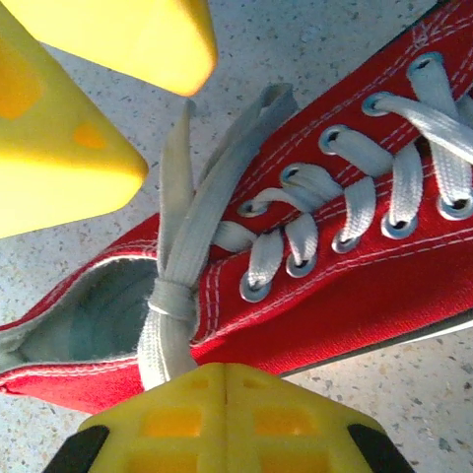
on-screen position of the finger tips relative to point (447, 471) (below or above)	Above.
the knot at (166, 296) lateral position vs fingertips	Left by 1.6 cm.
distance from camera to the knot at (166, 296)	9.9 cm.
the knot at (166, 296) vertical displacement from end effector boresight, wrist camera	Up by 1.6 cm.
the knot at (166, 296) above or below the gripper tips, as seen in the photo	Above.
